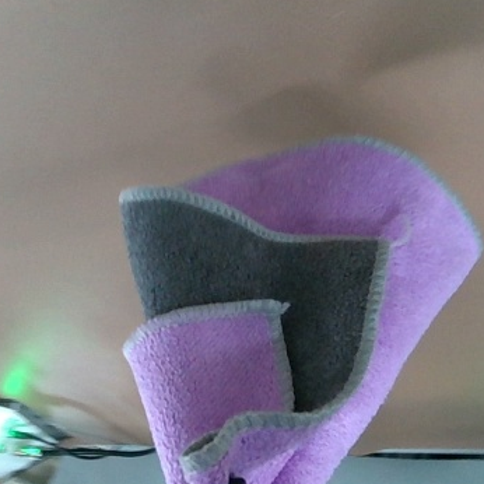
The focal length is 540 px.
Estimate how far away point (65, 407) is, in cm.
91.2
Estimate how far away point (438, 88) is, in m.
0.33
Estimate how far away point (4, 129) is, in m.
0.43
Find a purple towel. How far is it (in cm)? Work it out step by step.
Pixel: (357, 206)
Endpoints: (137, 380), (443, 302)
Size in the image = √((443 - 137)² + (380 - 302)²) = 316 px
True size ≈ 11.2 cm
Depth = focal length × true size / size in the image = 540 × 11.2 / 316 = 19.1 cm
